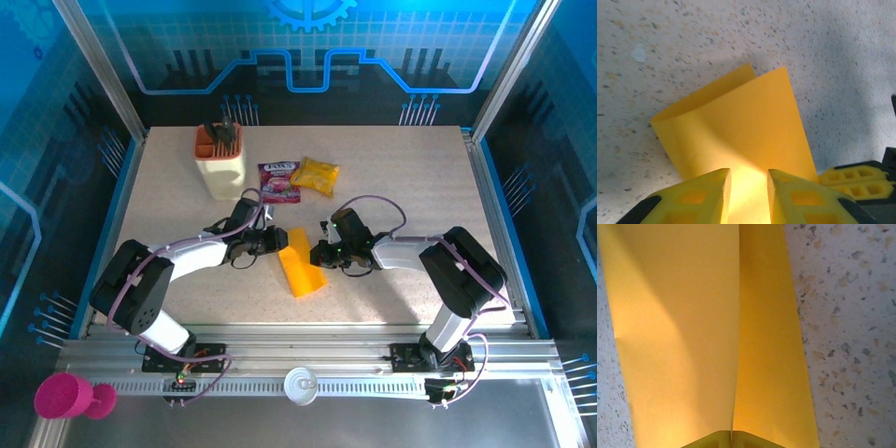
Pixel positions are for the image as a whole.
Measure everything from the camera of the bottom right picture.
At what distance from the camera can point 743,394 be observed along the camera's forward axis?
4.20 inches

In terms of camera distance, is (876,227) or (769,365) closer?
(876,227)

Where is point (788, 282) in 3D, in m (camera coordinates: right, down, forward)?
(0.014, -0.018, 0.098)

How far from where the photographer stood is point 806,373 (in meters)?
0.097

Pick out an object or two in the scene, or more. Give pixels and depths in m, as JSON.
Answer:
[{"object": "paper", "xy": [676, 308], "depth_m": 0.120}]

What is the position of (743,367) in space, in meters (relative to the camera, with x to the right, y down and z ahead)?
(-0.001, 0.012, 0.105)

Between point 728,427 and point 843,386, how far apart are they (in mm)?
47

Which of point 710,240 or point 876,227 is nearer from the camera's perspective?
point 876,227

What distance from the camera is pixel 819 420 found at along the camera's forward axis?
0.097 m

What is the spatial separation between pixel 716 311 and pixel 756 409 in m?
0.039

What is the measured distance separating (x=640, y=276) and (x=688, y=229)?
0.038m

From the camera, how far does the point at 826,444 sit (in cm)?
9.6

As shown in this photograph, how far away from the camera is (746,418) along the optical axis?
4.23 inches

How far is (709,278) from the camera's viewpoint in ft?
0.352

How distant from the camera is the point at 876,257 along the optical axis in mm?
82

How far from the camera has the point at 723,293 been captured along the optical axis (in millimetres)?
105

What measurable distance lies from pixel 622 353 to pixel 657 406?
1.53 inches

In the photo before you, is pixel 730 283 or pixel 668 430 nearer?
pixel 730 283
